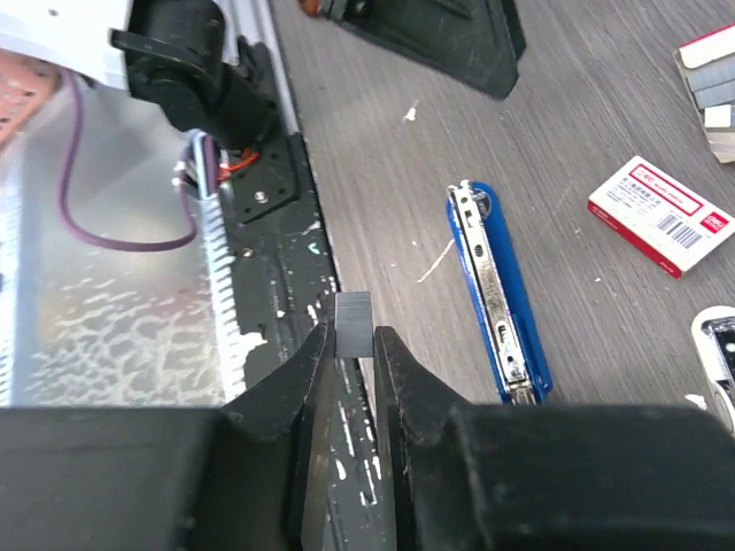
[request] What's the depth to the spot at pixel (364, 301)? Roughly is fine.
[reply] 16 centimetres
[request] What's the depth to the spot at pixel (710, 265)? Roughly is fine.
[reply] 25 centimetres
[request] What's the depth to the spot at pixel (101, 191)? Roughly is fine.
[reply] 56 centimetres
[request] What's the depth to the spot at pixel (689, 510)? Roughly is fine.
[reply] 3 centimetres
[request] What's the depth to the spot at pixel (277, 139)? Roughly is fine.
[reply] 42 centimetres
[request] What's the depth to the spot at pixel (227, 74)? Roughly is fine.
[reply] 37 centimetres
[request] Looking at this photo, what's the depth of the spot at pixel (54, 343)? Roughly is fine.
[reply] 53 centimetres
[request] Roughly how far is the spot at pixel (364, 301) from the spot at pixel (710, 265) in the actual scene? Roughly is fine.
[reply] 22 centimetres
